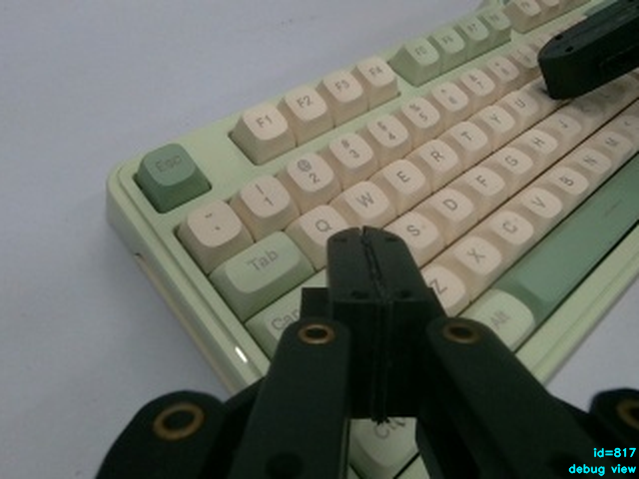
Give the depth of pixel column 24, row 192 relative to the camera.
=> About 0.176m.
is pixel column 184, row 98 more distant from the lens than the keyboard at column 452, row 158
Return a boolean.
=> True
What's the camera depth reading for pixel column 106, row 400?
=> About 0.132m.
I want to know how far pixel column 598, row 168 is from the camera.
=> About 0.170m.
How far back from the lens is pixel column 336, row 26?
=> About 0.273m.
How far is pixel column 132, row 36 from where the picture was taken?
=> About 0.247m.
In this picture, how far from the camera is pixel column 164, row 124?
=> About 0.207m.
